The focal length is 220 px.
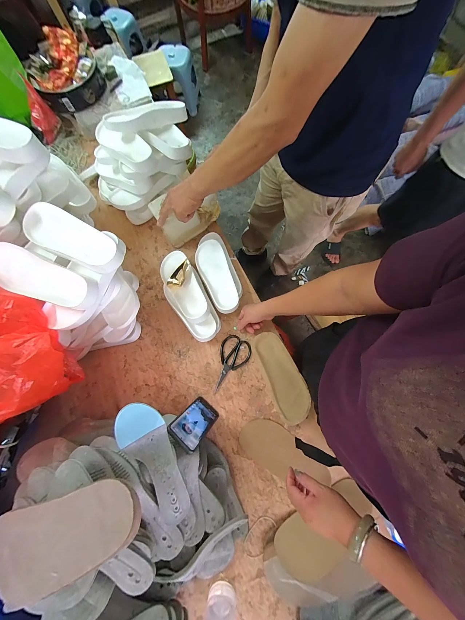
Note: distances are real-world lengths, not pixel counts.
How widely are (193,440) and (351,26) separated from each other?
70.7cm

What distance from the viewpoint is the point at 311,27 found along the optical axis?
0.904 ft

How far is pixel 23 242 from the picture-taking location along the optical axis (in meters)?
0.55

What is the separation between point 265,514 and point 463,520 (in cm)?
53.6

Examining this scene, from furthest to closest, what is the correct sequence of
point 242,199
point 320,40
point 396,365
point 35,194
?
point 242,199 → point 35,194 → point 320,40 → point 396,365

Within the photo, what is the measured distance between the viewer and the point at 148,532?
1.285 ft

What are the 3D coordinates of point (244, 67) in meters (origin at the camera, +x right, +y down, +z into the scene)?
(0.105, -2.096, 1.898)

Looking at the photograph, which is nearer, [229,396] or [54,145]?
[229,396]

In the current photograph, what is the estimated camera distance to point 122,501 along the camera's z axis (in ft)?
1.05

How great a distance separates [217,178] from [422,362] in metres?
0.48

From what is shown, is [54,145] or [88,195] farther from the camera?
[54,145]

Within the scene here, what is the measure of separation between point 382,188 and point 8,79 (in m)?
1.72

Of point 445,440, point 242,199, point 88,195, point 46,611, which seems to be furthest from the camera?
point 242,199

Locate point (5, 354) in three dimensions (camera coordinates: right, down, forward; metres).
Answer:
(-0.363, 0.072, 0.351)

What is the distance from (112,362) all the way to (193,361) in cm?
24.8

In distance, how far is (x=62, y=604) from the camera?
35.5cm

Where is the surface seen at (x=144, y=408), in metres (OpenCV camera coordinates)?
(-0.163, 0.183, 0.406)

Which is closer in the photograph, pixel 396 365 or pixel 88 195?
pixel 396 365

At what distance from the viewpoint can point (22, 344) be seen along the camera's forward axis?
1.269 ft

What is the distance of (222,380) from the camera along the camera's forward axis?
2.073 feet

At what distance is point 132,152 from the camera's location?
60.7 cm

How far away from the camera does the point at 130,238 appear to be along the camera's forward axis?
2.535ft

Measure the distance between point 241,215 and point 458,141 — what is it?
1.18m
